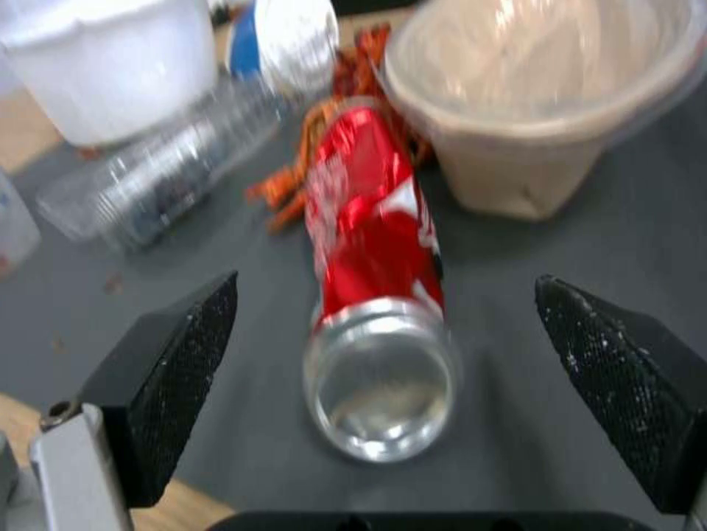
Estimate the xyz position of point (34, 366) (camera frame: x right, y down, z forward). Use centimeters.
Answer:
(-20.3, 4.6, 22.2)

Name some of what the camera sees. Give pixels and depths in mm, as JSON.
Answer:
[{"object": "can", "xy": [375, 243], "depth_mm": 148}]

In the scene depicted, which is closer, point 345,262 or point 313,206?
point 345,262

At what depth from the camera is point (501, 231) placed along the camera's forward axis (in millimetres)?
219

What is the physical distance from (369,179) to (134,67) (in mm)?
326

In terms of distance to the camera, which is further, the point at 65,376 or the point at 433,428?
the point at 65,376

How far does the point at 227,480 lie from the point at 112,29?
13.53 inches

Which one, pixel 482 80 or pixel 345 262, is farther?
pixel 482 80

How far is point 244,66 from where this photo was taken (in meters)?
0.40

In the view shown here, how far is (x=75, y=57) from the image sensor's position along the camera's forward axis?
334 millimetres

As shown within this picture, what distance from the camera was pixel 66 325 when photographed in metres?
0.24

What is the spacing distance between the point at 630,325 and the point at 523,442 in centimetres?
7.4

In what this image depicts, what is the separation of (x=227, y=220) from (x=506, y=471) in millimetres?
224

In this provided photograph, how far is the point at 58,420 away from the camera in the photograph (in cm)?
6.7

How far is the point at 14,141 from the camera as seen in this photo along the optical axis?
47.5cm

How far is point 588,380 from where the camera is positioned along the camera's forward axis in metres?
0.10

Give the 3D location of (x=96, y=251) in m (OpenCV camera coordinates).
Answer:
(-0.209, -0.010, 0.283)

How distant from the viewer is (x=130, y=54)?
0.35 metres
